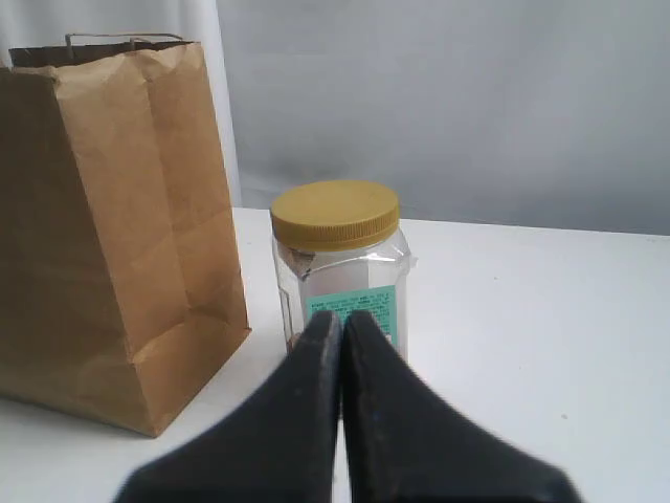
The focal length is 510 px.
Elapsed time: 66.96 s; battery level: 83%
### What's the camera's distance to the jar near (x=337, y=257)? Round it. Write numbers in words.
thirty-four centimetres

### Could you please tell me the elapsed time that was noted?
The elapsed time noted was 66.96 s.

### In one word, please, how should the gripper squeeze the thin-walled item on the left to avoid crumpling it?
Gently

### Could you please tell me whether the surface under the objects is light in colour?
Yes, it is.

### how far away is the bag near (x=110, y=220) from the jar near (x=337, y=257)
Round it. Write numbers in words.
fifteen centimetres

### For the bag near (x=110, y=220) and the spot at (x=381, y=443), which is farther from the camera?
the bag near (x=110, y=220)

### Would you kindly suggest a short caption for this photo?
Brown paper bag beside a lidded jar

